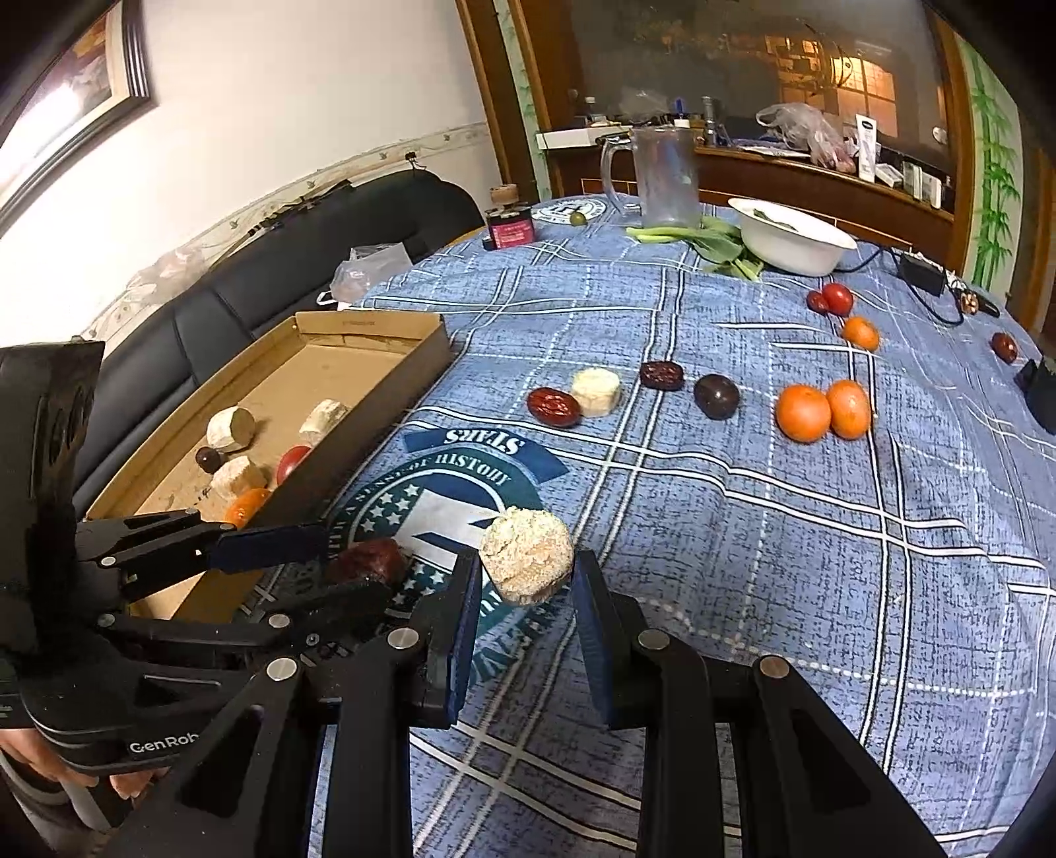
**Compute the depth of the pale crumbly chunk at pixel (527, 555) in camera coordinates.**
0.113m

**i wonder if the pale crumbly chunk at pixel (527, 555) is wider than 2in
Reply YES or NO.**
NO

